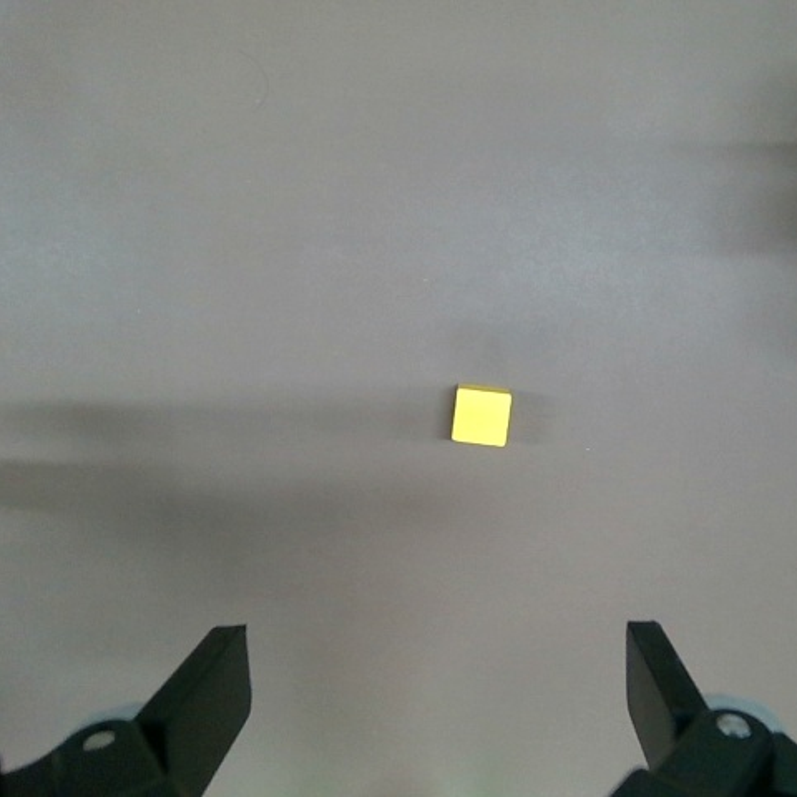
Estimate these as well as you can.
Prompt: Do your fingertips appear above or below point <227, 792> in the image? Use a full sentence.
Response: The fingertips appear above point <227, 792> in the image.

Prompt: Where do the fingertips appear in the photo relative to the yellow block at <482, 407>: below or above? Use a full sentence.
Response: The fingertips appear below the yellow block at <482, 407> in the photo.

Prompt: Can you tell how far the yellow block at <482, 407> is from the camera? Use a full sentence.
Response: From where the picture was taken, the yellow block at <482, 407> is about 58.9 centimetres away.

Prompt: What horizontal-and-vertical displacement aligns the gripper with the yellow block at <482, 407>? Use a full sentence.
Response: Relative to where the gripper currently aims, the yellow block at <482, 407> lies 1.6 centimetres to the right and 0.4 centimetres up.

